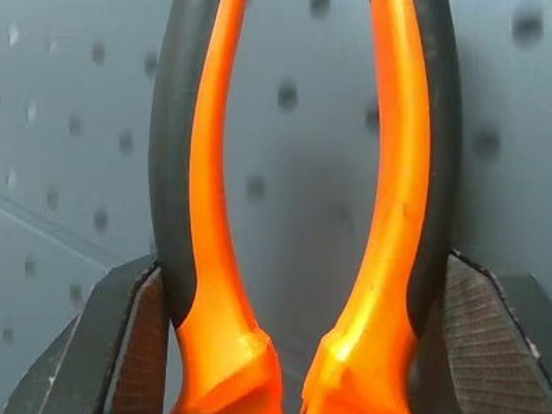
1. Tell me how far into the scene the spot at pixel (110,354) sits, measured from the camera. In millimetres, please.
Approximately 67 millimetres.
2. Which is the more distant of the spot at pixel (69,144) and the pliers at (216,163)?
The more distant is the spot at pixel (69,144).
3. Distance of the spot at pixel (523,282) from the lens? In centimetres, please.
Close to 8.1 centimetres.
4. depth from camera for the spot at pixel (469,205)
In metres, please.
It's roughly 0.109 metres from the lens.
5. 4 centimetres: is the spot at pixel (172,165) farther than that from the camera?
yes
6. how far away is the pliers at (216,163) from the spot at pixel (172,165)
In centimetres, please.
I'd say 0.7 centimetres.
